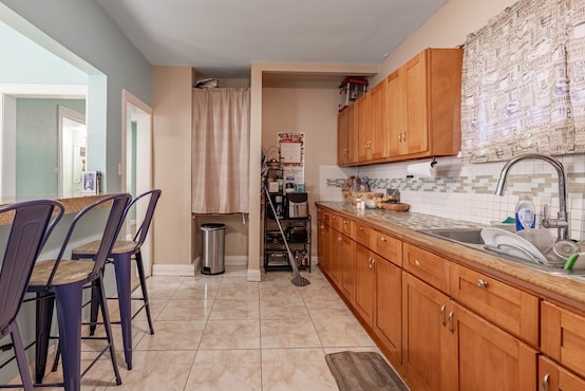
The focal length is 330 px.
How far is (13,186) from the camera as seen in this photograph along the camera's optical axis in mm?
3279

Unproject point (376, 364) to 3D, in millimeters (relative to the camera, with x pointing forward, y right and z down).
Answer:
(2101, 533, 1069)

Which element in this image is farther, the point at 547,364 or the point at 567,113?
the point at 567,113

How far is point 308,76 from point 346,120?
0.72 m

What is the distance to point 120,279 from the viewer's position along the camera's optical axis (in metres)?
2.11

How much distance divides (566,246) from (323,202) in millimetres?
3360

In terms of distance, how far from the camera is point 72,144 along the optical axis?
544cm

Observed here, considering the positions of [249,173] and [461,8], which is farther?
[249,173]

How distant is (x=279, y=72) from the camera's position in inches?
154

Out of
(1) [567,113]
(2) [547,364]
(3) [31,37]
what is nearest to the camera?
(2) [547,364]

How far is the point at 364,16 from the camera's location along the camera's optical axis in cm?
279

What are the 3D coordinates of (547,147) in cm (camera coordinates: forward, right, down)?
(155, 119, -22)

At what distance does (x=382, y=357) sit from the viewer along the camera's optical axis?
2185 mm

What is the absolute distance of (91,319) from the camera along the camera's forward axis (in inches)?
92.5

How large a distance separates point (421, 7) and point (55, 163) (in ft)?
14.4

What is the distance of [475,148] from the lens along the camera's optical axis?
2.10m

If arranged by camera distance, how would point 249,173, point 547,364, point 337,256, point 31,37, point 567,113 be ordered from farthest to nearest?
1. point 249,173
2. point 337,256
3. point 31,37
4. point 567,113
5. point 547,364

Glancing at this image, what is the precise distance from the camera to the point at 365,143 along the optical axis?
3.48 meters

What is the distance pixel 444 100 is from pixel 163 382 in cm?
249

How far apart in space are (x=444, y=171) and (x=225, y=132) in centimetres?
258

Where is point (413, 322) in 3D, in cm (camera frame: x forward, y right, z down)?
(177, 65, 68)

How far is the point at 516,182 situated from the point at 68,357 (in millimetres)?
2380
